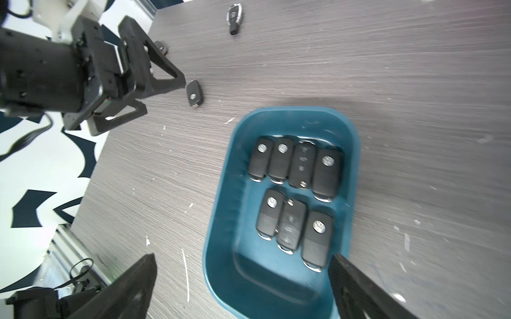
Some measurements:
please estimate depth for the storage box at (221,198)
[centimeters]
approximately 25.9 centimeters
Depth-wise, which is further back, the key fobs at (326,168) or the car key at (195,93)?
the car key
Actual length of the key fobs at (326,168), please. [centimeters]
approximately 6.3 centimeters
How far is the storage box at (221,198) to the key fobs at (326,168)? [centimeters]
approximately 15.2 centimeters
